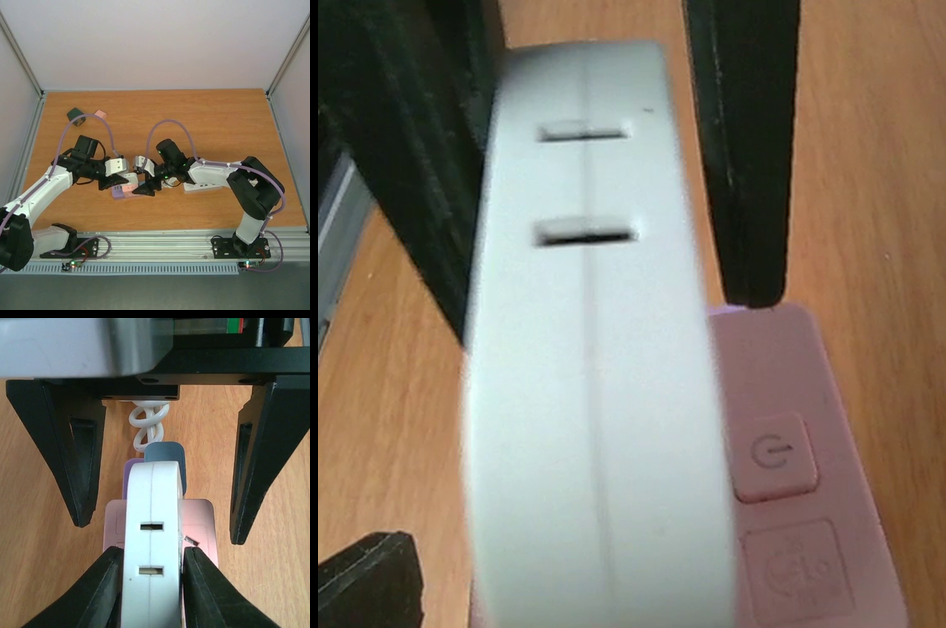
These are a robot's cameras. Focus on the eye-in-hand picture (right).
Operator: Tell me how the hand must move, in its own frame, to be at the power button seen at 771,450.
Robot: Should be 0.5 inches right, 0.6 inches up and 0.4 inches forward.
